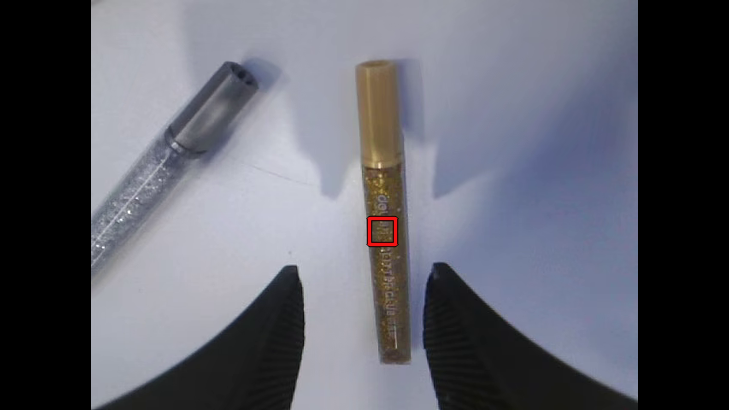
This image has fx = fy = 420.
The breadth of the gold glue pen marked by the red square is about 1.5 cm.
